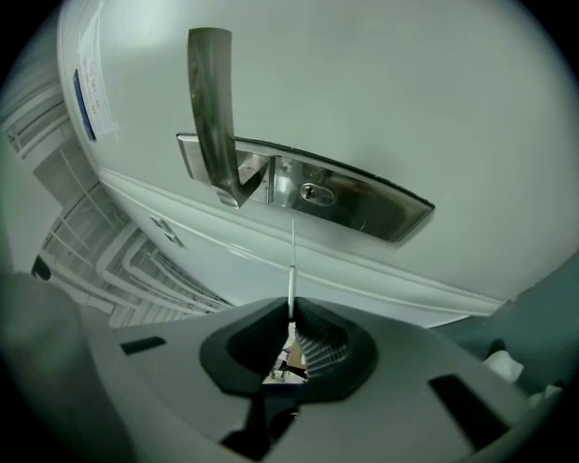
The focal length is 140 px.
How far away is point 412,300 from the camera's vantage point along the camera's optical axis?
250 millimetres

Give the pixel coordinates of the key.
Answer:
(293, 263)

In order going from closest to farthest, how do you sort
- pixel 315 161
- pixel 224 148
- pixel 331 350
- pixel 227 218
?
pixel 331 350 < pixel 224 148 < pixel 315 161 < pixel 227 218

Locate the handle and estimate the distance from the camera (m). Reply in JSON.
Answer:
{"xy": [209, 114], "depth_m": 0.063}

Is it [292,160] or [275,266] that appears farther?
[275,266]

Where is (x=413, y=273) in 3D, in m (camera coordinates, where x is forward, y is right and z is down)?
(0.206, 0.230, 0.079)

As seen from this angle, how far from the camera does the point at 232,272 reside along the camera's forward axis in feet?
1.73

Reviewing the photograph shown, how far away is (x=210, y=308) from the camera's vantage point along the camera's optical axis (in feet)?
7.98

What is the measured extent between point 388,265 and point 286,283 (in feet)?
0.92

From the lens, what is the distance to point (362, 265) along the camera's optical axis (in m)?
0.23

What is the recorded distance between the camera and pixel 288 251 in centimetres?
25.6

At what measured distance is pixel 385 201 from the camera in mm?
125

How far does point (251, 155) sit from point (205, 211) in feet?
0.62

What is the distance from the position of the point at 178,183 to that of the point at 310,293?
0.43m

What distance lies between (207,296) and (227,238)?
257.1 cm

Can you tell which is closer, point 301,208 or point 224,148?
point 224,148

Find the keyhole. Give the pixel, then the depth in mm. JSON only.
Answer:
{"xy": [311, 191], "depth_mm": 145}

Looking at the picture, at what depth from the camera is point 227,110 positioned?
0.07 metres

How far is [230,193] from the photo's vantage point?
111mm

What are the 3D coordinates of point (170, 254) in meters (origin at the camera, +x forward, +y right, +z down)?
(0.985, -1.002, 0.197)
